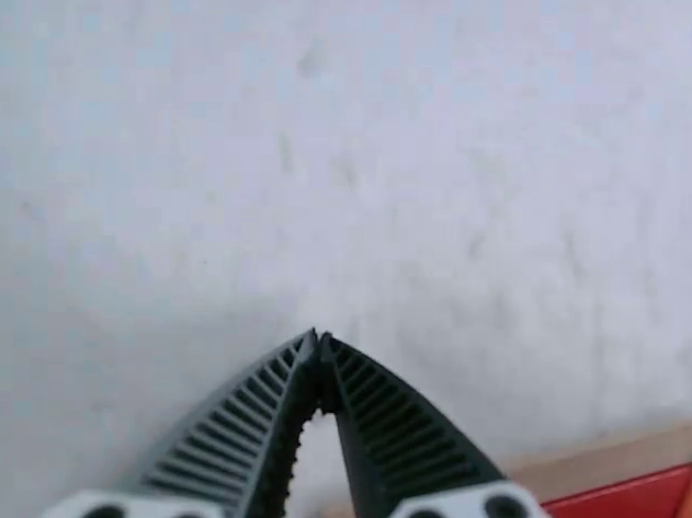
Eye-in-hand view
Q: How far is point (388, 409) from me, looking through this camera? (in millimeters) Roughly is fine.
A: 96
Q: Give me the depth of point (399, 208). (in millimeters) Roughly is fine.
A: 146
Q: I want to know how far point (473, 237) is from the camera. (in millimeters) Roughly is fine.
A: 148
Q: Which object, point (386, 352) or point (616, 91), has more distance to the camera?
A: point (616, 91)
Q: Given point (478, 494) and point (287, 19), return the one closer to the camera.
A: point (478, 494)
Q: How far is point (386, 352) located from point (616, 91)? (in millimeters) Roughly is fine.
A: 116
